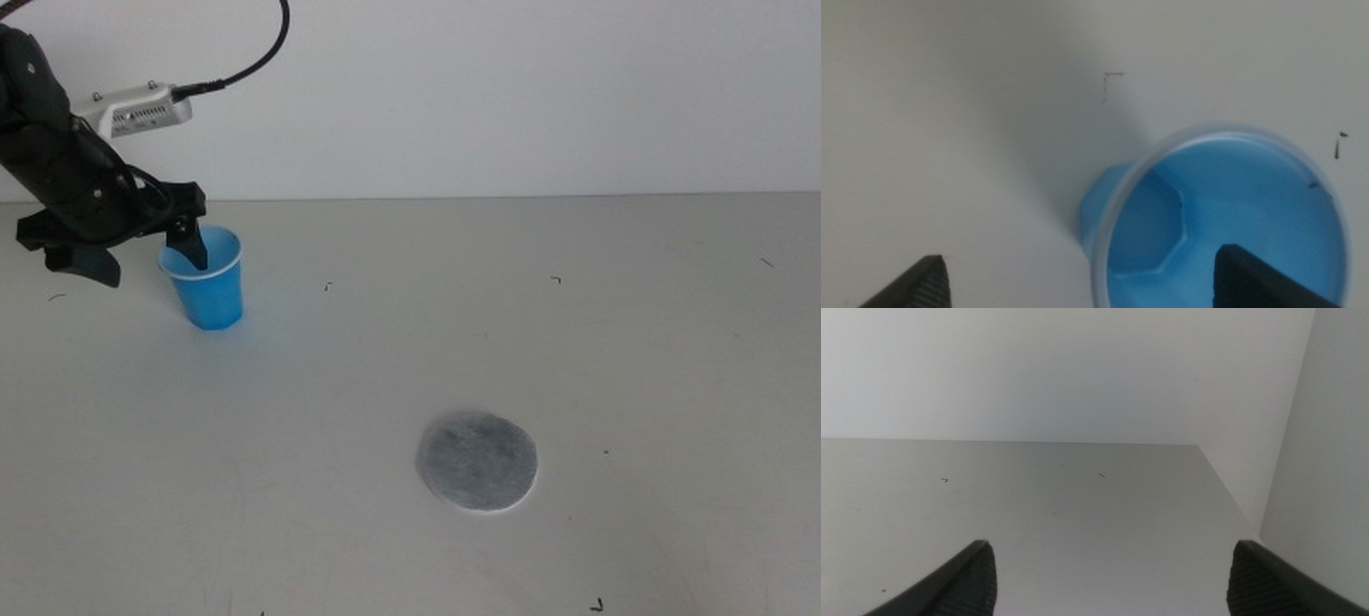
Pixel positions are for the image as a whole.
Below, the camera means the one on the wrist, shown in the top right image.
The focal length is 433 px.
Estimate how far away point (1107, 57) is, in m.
0.177
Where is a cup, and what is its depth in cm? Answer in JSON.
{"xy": [1224, 221], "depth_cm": 16.8}
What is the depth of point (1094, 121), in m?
0.176
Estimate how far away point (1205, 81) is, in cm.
18.5
